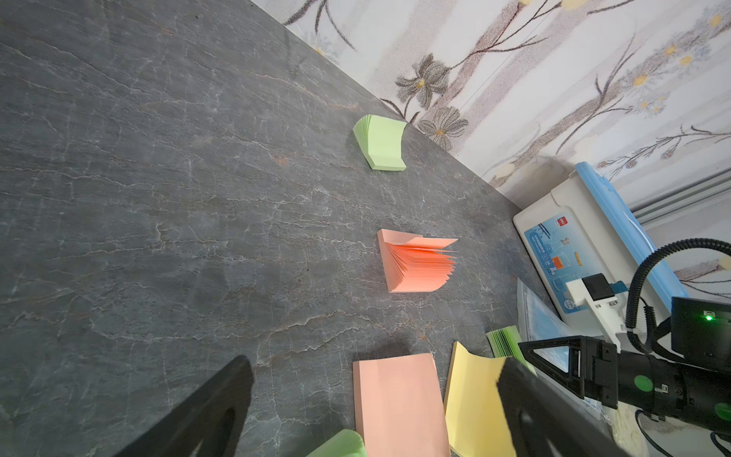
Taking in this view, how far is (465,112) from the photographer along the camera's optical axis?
0.554 metres

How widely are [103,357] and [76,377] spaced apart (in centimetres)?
1.2

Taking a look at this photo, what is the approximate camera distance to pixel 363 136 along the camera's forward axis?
1.275 ft

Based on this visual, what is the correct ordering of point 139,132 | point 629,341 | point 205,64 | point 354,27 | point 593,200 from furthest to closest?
point 593,200 → point 354,27 → point 629,341 → point 205,64 → point 139,132

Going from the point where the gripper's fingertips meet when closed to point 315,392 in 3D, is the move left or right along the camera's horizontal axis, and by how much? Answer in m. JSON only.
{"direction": "left", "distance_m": 0.046}

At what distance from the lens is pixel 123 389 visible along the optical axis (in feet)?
0.491

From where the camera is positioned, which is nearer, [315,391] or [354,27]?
[315,391]

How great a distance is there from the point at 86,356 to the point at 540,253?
2.269 ft

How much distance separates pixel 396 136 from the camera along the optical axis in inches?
16.62

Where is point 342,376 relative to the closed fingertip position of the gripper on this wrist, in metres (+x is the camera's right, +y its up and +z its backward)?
(-0.026, -0.074, -0.131)

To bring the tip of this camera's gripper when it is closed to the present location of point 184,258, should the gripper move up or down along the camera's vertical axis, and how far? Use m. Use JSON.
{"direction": "up", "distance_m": 0.028}

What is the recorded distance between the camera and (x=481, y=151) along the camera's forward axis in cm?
61.9

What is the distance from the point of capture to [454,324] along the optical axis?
342 mm

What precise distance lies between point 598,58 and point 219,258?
2.236 ft

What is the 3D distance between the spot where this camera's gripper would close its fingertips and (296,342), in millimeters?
144

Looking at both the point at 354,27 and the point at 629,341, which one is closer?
the point at 629,341

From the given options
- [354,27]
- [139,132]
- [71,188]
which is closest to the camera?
[71,188]

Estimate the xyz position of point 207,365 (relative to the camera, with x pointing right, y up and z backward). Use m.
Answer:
(-0.113, -0.090, -0.177)

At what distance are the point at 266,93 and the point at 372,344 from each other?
313mm

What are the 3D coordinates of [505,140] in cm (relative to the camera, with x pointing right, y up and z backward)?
(31.5, 18.8, -59.6)

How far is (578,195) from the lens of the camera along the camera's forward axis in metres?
0.536

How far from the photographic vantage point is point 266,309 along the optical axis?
0.703 feet

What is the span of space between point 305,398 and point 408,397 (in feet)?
0.287

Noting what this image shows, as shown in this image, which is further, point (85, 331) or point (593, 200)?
point (593, 200)

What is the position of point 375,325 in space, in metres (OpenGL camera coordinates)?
(0.005, -0.098, -0.270)

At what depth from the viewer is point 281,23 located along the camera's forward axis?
42.3 centimetres

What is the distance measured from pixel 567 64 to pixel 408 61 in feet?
0.978
